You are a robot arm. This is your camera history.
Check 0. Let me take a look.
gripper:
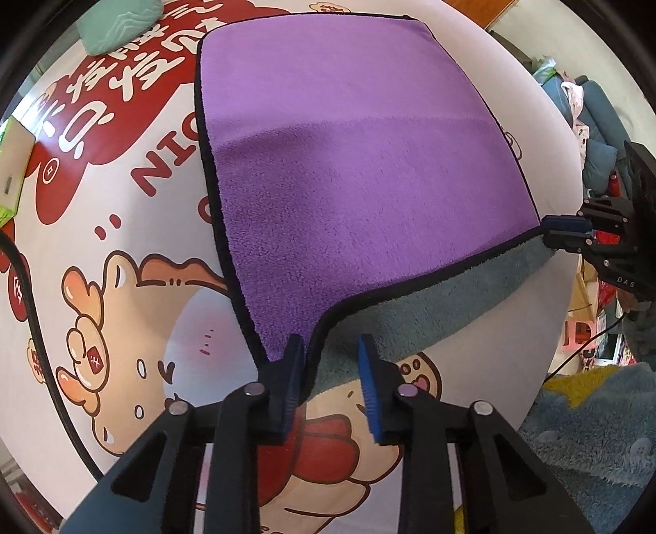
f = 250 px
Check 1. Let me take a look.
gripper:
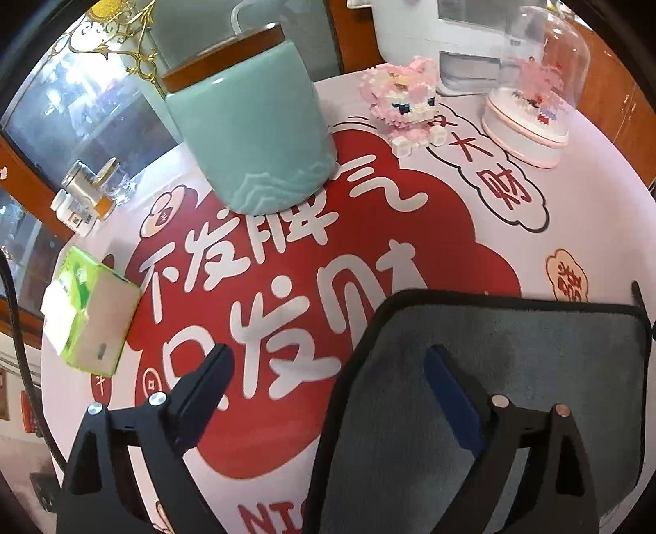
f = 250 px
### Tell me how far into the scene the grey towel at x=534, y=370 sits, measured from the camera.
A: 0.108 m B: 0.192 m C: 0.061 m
A

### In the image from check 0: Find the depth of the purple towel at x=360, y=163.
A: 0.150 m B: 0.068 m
A

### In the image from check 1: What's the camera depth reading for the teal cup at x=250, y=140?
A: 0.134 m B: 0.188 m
A

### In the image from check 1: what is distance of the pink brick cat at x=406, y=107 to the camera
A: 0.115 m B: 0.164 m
B

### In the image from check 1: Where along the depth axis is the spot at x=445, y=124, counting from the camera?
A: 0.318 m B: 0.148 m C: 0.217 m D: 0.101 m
C

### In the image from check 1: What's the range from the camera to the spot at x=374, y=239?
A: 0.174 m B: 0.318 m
A

